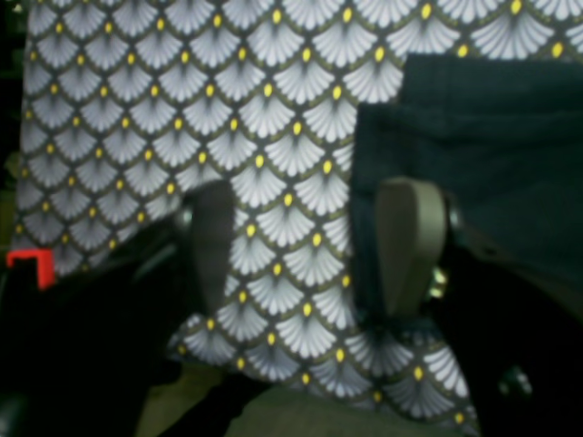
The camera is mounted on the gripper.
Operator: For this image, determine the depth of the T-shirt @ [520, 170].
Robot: 0.147 m
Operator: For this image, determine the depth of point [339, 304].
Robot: 0.176 m
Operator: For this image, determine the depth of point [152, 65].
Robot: 0.210 m
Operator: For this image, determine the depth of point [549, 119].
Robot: 0.143 m
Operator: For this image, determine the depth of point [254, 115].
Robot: 0.190 m
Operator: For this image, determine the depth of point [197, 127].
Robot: 0.200 m
